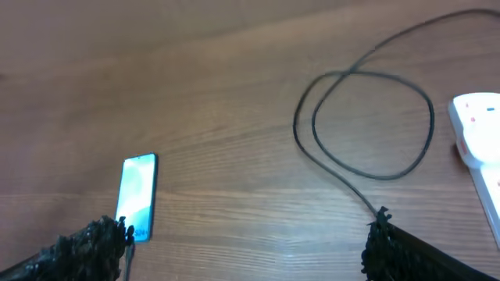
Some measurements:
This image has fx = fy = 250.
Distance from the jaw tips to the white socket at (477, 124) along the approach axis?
About 21.0cm.

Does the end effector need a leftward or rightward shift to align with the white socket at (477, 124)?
Right.

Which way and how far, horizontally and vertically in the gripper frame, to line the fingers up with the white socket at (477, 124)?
Right by 27.2cm, down by 3.7cm.

